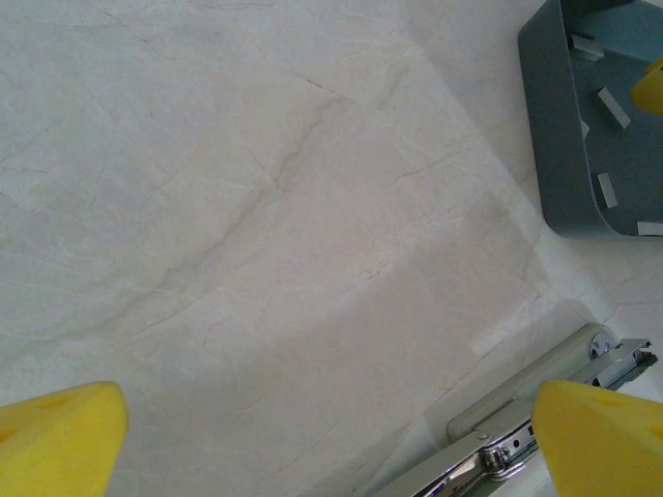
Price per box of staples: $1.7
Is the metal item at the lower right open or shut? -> Open
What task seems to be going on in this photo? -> The gripper seems to be refilling a stapler with staples.
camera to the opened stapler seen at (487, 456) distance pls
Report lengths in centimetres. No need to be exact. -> 21
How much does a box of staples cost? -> $1.7
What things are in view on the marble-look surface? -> A stapler and a dark grey bin holding small silvery strips
